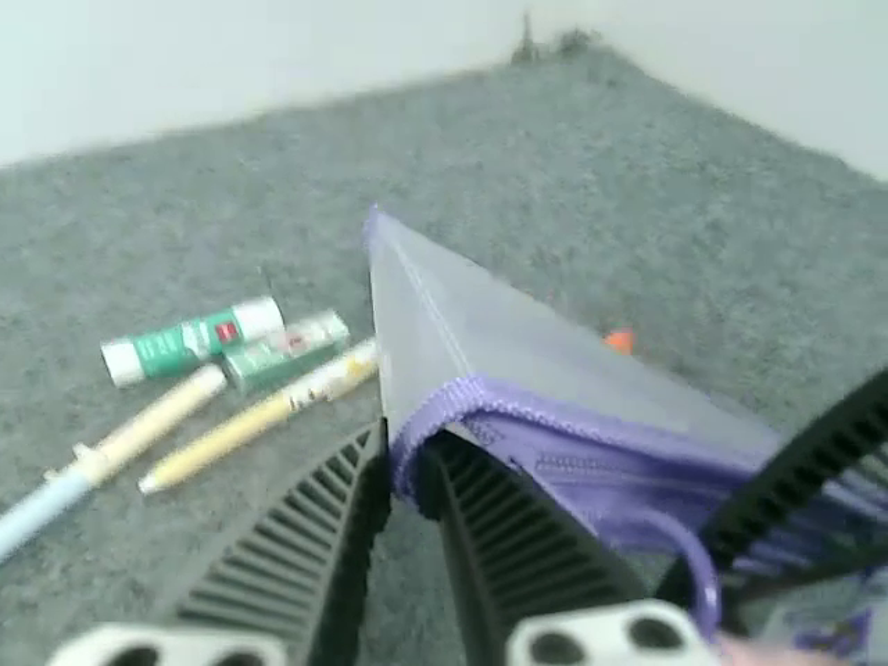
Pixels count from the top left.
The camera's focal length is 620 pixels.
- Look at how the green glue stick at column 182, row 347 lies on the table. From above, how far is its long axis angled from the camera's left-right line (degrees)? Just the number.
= 33
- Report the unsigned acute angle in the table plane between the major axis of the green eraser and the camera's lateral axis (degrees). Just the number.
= 37
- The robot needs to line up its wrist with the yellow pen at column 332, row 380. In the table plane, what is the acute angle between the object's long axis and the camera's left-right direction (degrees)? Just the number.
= 45
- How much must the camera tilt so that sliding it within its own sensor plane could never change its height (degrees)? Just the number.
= 48
